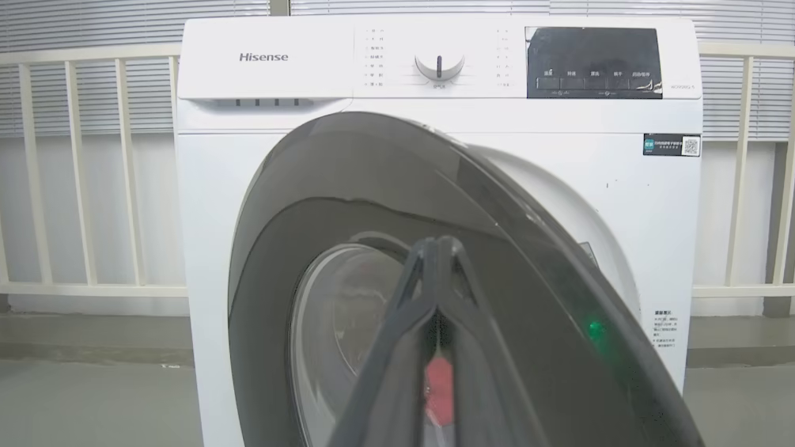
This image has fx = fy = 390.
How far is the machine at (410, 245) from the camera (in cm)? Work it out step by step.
Physical size: about 59.1 cm
Opposite edges: (184, 247), (693, 244)
Size in the image = sqrt((693 - 184)^2 + (247 - 244)^2) = 509 px
Distance = focal length * physical size / size in the image = 390 * 59.1 / 509 = 45.3 cm
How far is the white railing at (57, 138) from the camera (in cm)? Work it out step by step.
Physical size: about 78.9 cm
Opposite edges: (52, 51), (66, 294)
Size in the image = sqrt((66 - 52)^2 + (294 - 51)^2) = 243 px
Distance = focal length * physical size / size in the image = 390 * 78.9 / 243 = 126.6 cm
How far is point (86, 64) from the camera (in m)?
1.17
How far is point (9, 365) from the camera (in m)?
1.23
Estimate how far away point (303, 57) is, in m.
0.42
